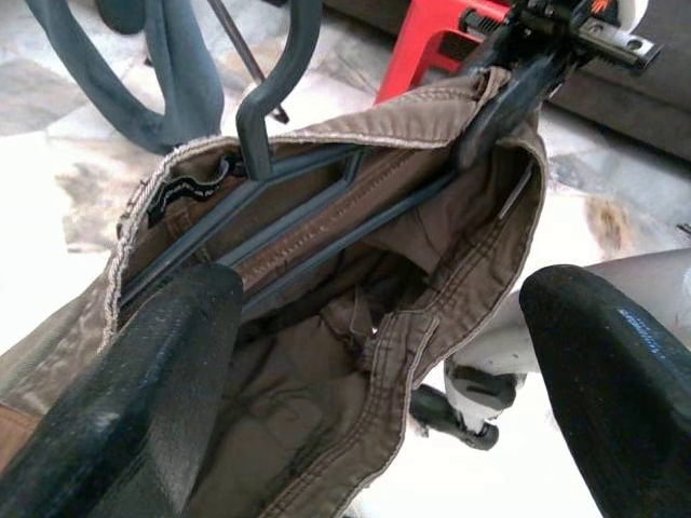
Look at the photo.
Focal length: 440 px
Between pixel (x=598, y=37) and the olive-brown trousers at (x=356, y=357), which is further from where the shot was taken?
the olive-brown trousers at (x=356, y=357)
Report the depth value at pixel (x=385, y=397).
24.4 centimeters
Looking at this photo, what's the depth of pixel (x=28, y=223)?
91.5 centimeters
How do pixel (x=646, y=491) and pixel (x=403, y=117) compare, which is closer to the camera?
pixel (x=646, y=491)
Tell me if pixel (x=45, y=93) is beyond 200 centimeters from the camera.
nope
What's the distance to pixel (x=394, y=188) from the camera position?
22.4 centimeters
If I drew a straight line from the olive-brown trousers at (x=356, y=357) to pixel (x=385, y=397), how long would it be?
3.8 centimeters
